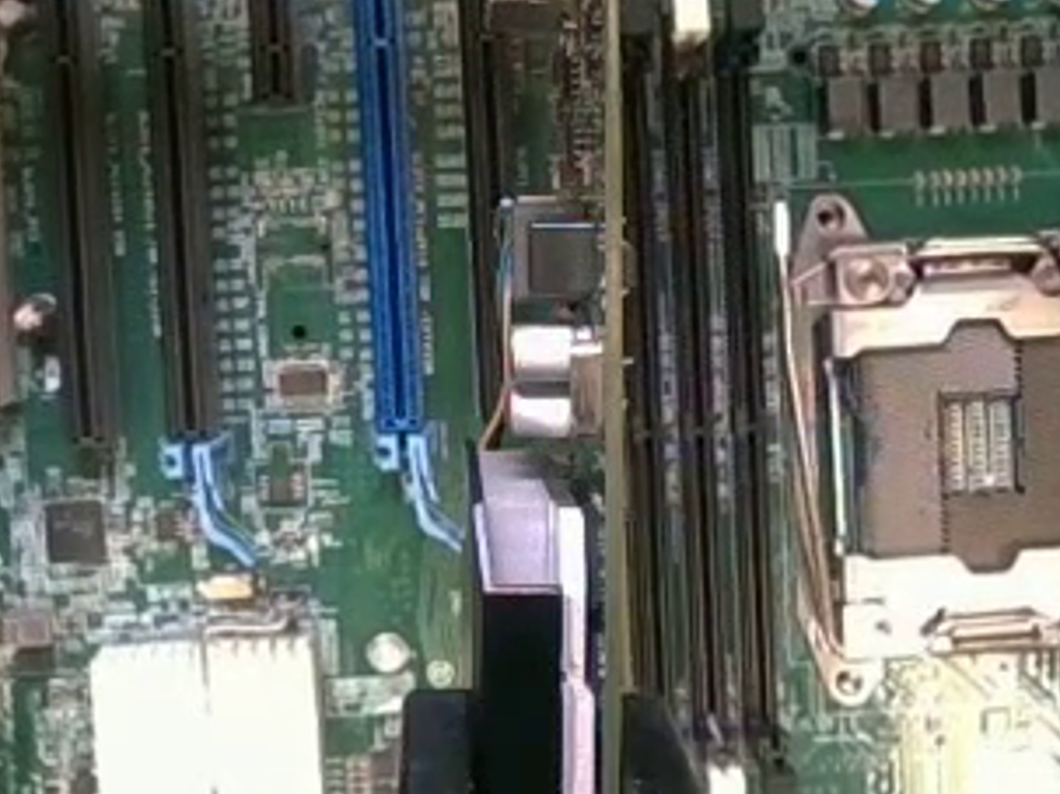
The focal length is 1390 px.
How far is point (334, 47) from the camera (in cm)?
27.2
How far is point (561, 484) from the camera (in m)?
0.154
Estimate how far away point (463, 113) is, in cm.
27.1
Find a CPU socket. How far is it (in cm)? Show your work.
Location: (977, 383)
Opposite edges: (968, 238), (993, 650)
Span in the image = √((993 - 968)² + (650 - 238)²) = 413 px
True span ≈ 8.2 cm
Depth = focal length · true span / span in the image = 1390 · 8.2 / 413 = 27.6 cm
